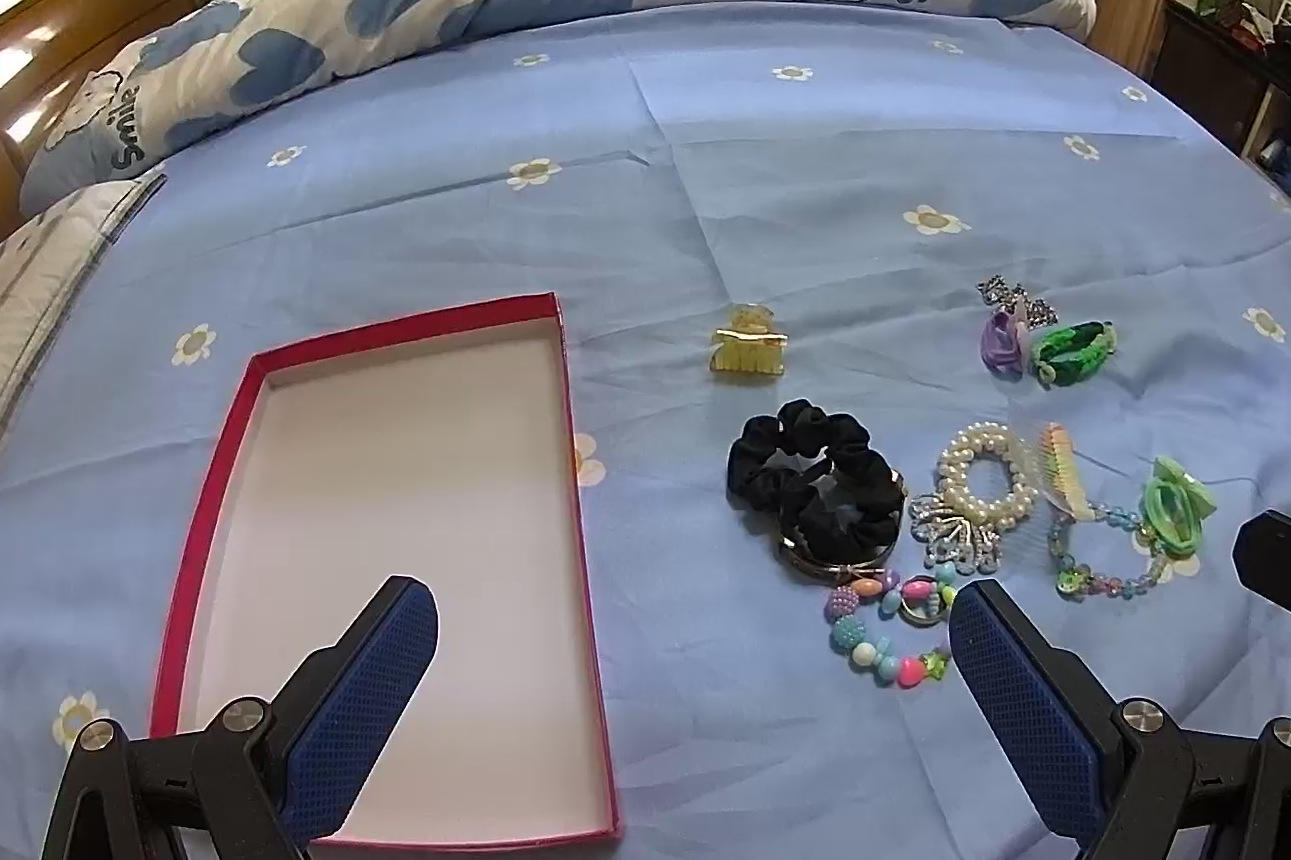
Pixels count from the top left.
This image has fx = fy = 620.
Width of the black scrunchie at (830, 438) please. 5.7cm
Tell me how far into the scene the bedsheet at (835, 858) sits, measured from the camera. It's roughly 17.3cm from the lens.
